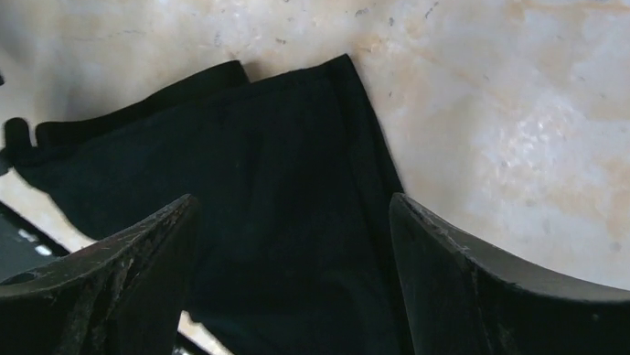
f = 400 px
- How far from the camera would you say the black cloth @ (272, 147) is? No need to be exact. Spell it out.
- nineteen centimetres
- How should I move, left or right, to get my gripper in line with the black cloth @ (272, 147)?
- left
